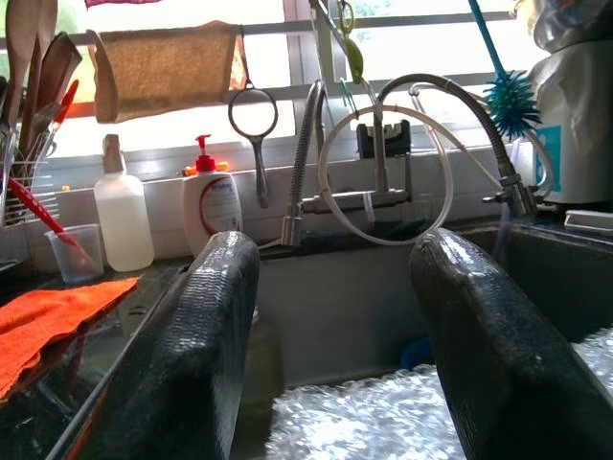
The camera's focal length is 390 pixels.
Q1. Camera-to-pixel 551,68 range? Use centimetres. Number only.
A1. 57.1

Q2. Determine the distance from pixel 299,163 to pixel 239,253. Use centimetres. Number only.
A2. 37.8

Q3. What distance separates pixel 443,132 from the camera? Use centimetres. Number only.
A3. 60.8

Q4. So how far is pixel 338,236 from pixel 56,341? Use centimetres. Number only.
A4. 40.0

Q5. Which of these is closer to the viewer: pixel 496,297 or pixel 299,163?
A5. pixel 496,297

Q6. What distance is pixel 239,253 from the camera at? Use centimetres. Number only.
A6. 9.0

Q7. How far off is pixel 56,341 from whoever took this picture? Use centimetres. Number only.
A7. 33.7

